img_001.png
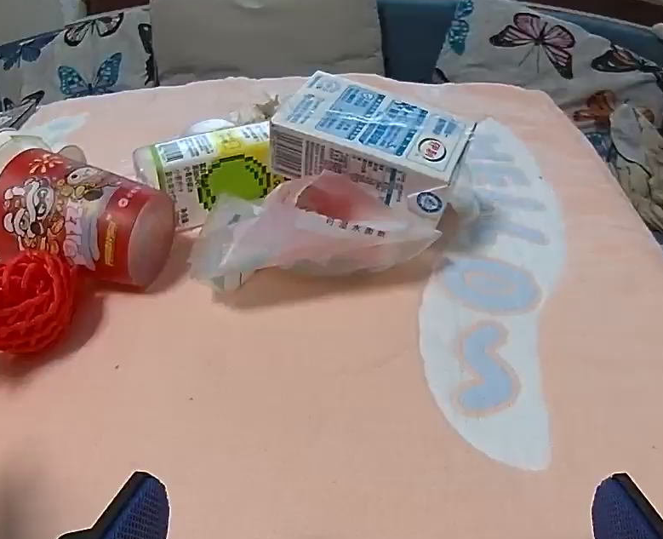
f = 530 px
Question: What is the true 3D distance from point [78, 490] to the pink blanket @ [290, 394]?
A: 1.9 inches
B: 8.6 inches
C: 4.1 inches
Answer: C

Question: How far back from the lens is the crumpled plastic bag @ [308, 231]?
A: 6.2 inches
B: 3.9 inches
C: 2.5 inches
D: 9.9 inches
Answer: D

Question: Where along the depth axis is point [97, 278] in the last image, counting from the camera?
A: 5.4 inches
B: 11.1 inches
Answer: B

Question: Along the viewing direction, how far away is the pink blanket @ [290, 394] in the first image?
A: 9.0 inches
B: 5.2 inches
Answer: A

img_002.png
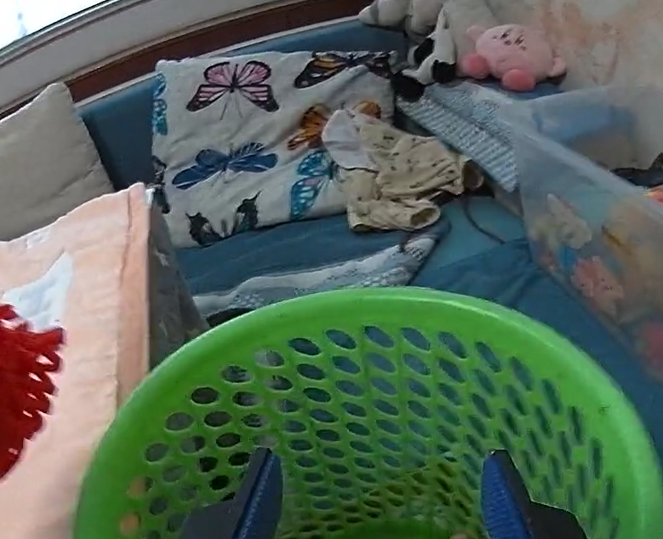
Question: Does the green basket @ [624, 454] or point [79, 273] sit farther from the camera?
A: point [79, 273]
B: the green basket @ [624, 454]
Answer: A

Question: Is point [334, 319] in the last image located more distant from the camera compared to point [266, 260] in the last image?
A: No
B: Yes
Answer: A

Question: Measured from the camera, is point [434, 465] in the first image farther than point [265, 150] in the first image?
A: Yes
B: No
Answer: B

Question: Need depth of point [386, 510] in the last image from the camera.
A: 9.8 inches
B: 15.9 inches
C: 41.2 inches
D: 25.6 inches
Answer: B

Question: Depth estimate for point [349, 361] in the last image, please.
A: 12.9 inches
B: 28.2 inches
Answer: A

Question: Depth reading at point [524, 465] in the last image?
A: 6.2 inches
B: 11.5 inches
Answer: B

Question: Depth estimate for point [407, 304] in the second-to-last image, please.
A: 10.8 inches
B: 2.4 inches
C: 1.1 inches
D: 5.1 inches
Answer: A

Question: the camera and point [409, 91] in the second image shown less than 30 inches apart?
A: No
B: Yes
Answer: A

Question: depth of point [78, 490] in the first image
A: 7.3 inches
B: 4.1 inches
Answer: A

